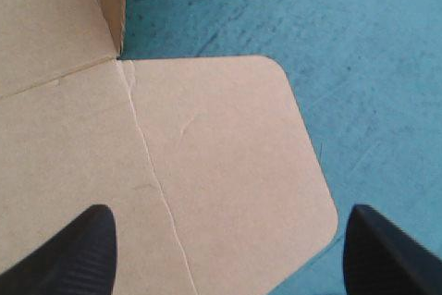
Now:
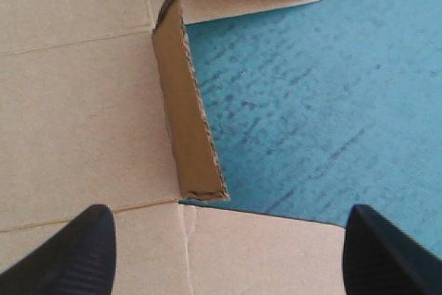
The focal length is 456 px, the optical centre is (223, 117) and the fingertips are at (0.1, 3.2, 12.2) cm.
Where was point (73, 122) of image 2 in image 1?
[12, 5]
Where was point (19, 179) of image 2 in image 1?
out of view
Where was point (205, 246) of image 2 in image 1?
[147, 93]
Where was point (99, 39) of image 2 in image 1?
out of view
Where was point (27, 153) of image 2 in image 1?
out of view
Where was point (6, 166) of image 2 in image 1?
out of view
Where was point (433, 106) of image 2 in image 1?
out of view
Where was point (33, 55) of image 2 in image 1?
out of view
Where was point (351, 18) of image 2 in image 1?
out of view
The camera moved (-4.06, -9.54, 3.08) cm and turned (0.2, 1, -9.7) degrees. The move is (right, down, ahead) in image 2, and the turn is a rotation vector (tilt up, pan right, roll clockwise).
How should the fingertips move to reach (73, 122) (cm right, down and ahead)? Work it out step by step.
In image 1: (12, 5)
Lens distortion: small
Without the rotation = (12, 5) rotated by (-0.2, -1, 9.7) degrees = (25, -29)
Disparity in y = -29 - 122 = -151 px
Pixels from centre = -29 - 117 = -146 px
Depth = (focal length × move down - pixels from centre × move ahead) / disparity = (456 × (-9.54) - (-146) × 3.08) / (-151) = (-4350.24 - (-449.68)) / (-151) = -3900.56 / (-151) = 25.8 cm
Right of the camera = (x - centre x) × depth / focal length = (73 - 223) × 25.8 / 456 = -8.5 cm
Down from the camera = (y - centre y) × depth / focal length = (122 - 117) × 25.8 / 456 = 0.3 cm
Offset = (right, down, depth) - fingertips = (-8.5, 0.3, 25.8) - (0.1, 3.2, 12.2) = (-8.6, -2.9, 13.6) cm
Between the fingers? no
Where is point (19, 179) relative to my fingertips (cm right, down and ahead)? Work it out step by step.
In image 1: out of view, so can't triangulate
Depth ≈ 25.8 cm
Right of the camera = (x - centre x) × depth / focal length = (19 - 223) × 25.8 / 456 = -11.5 cm
Down from the camera = (y - centre y) × depth / focal length = (179 - 117) × 25.8 / 456 = 3.5 cm
Offset = (right, down, depth) - fingertips = (-11.5, 3.5, 25.8) - (0.1, 3.2, 12.2) = (-11.6, 0.3, 13.6) cm
Between the fingers? no
